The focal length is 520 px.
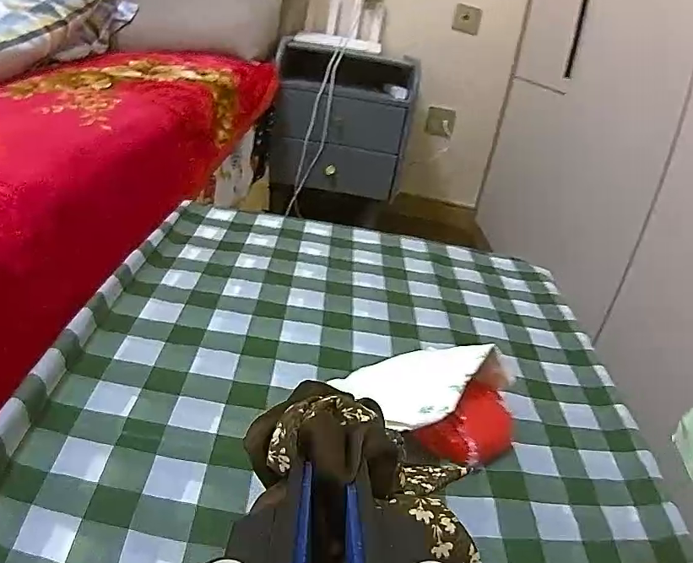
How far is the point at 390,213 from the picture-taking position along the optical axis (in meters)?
1.641

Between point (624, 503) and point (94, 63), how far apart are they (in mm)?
1107

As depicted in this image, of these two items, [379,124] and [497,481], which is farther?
[379,124]

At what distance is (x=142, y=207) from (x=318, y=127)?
0.785 meters

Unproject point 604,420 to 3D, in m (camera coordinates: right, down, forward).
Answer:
(0.224, 0.114, 0.396)

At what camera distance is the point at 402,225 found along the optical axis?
1596mm

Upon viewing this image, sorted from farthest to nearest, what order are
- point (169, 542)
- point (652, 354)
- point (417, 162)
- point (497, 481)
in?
point (417, 162)
point (652, 354)
point (497, 481)
point (169, 542)

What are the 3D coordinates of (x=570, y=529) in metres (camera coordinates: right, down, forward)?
(0.148, 0.157, 0.287)

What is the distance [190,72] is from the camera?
35.15 inches

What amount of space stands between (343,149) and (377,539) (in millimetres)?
1222

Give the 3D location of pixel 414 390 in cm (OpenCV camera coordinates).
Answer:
(4.5, 7.1, 33.6)

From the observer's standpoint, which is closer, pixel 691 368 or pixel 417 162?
pixel 691 368

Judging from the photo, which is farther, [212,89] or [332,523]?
[212,89]

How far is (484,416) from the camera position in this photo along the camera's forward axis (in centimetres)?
33.6

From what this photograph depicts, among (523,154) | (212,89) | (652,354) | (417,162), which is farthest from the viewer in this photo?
(417,162)

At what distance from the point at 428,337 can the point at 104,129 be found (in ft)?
1.268

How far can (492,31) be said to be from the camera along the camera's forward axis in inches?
56.31

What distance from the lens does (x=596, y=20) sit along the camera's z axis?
92.7 centimetres

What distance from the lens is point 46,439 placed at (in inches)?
10.73

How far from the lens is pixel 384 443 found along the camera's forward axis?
0.130 meters

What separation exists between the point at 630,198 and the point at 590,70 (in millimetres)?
352

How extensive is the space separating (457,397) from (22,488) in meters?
0.273

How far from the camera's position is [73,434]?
0.283m
